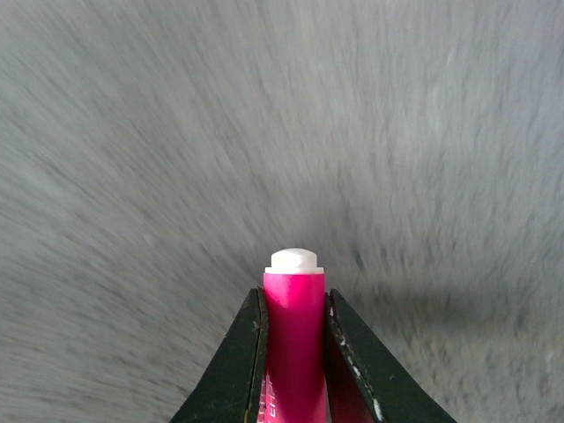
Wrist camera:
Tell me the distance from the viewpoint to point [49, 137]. 14.2 centimeters
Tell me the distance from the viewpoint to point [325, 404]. 9.1 centimeters
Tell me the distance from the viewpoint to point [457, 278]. 13.0 centimeters
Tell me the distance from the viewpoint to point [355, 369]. 6.9 centimeters
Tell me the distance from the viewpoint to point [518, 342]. 12.6 centimeters
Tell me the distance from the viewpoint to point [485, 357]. 12.6 centimeters
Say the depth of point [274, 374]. 8.8 centimeters
